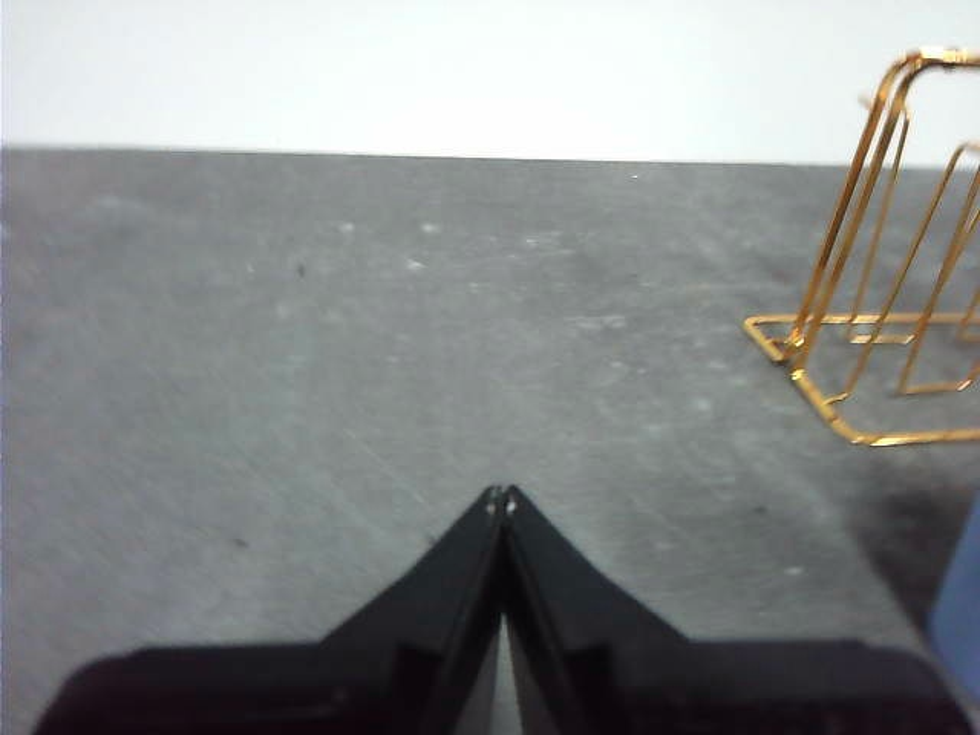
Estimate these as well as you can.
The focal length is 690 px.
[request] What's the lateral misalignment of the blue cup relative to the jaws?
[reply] Right 16.3 cm
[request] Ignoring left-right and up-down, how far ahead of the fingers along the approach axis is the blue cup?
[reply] 8.8 cm
